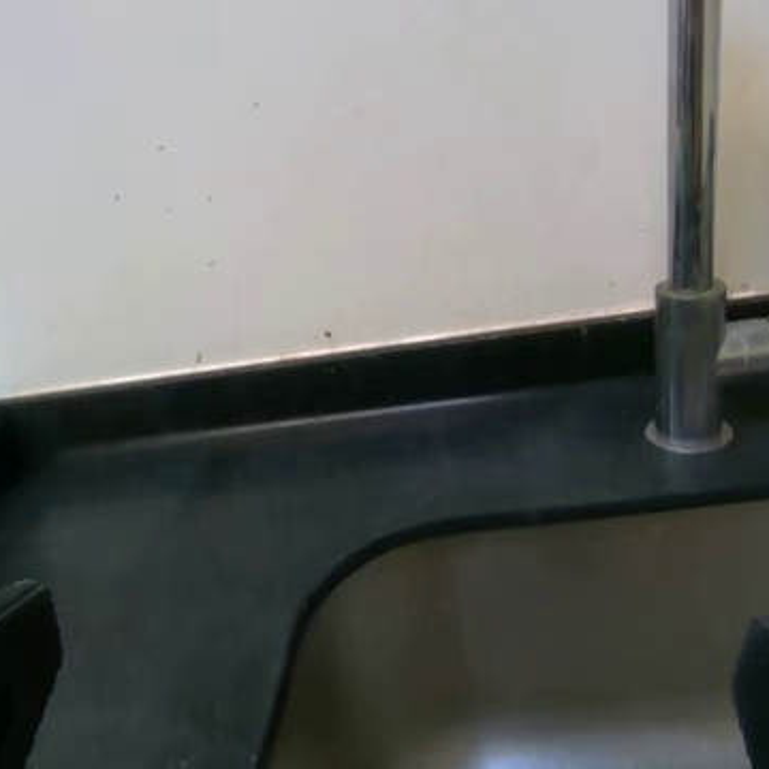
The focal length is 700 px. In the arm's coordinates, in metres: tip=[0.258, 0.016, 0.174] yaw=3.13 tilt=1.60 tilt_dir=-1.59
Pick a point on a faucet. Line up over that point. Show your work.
Faucet: at (693, 214)
Going straight down, the gripper lands: below the image
Offset right in the image ≈ 0.144 m
Offset up in the image ≈ 0.294 m
Image right, in the arm's axes = (cos(yaw), sin(yaw)) = (cos(3.13), sin(3.13)) = (-1.000, 0.012)
Image up, in the arm's axes = (-sin(yaw), cos(yaw)) = (-0.012, -1.000)
Move = offset right · image right + offset up · image up = 0.144 · (-1.000, 0.012) + 0.294 · (-0.012, -1.000) = (-0.148, -0.292) m
Goal = tip + move = (0.258, 0.016) + (-0.148, -0.292) = (0.110, -0.276) m
Length of the move = √((-0.148)² + (-0.292)²) = 0.327 m
Already lined up (within 0.02 m)? 0.327 ≥ 0.02, so no
